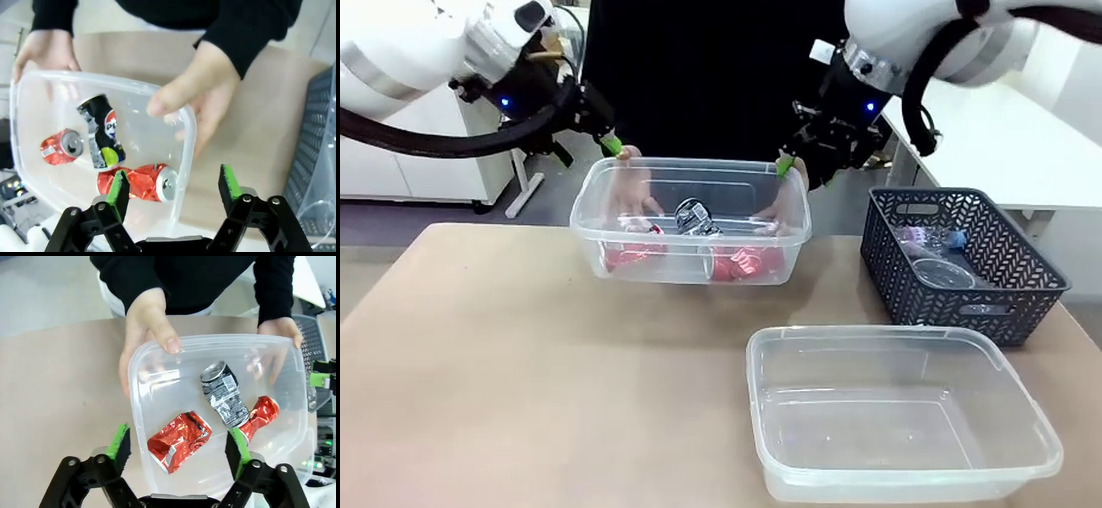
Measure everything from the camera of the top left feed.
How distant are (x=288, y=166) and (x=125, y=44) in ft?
1.40

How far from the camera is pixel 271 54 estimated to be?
29.8 centimetres

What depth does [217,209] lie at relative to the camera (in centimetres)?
37.1

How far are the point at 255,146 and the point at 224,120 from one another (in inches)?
3.01

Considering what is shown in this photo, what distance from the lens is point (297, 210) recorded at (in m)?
0.21

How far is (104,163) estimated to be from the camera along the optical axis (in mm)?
220

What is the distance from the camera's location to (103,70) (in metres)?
0.42

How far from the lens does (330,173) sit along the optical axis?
7.53 inches

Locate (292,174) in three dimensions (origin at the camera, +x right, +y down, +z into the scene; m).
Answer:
(0.220, 0.079, 0.283)

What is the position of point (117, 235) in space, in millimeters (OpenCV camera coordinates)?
(-24, 49, 76)

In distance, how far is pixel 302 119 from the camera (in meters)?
0.29

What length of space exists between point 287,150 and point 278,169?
0.04m

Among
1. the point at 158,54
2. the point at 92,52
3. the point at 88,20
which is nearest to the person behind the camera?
the point at 158,54

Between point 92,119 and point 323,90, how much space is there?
0.32m

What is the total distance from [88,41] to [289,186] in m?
0.55

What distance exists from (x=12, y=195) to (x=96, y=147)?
2.20m

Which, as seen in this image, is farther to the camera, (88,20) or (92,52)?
(88,20)

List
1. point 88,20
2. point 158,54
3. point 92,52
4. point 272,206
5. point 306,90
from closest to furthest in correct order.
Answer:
point 272,206 < point 306,90 < point 158,54 < point 92,52 < point 88,20

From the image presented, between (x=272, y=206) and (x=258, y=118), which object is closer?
(x=272, y=206)

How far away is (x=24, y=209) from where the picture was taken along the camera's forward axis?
2088mm

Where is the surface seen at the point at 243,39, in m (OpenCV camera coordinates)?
(0.082, -0.098, 0.180)

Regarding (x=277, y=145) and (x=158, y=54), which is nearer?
(x=277, y=145)

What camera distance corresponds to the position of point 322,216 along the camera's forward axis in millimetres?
287
